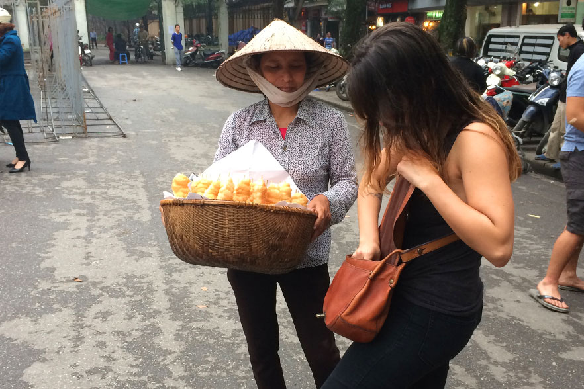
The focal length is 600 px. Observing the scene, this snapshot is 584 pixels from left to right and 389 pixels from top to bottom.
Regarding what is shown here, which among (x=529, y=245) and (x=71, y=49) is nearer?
(x=529, y=245)

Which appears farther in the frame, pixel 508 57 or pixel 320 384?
pixel 508 57

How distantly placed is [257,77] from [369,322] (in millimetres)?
1169

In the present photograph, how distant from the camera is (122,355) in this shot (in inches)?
138

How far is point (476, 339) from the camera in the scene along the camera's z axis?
12.5 feet

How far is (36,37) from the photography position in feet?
37.9

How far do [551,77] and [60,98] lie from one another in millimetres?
8573

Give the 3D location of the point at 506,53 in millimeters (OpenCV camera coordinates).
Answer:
(4652, -3056, 12938)

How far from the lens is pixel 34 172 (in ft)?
26.0

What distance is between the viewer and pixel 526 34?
12.4 meters

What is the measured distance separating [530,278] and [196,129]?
25.6 feet

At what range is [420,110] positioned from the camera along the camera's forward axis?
1.62m

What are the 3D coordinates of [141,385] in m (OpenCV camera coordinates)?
(-0.81, 1.03, 3.22)

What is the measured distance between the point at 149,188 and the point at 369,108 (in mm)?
5865

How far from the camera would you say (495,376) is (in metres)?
3.36

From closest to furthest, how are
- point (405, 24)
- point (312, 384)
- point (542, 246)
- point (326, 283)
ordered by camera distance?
point (405, 24)
point (326, 283)
point (312, 384)
point (542, 246)

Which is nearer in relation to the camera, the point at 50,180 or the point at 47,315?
the point at 47,315

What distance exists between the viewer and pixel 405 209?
1706mm

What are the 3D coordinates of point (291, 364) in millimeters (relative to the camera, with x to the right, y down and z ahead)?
(-6, 987, 3463)

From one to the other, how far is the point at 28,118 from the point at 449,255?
7.44 meters

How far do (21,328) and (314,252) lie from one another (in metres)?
2.38

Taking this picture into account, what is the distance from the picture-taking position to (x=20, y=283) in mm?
4492

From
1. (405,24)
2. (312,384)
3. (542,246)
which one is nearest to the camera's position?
(405,24)
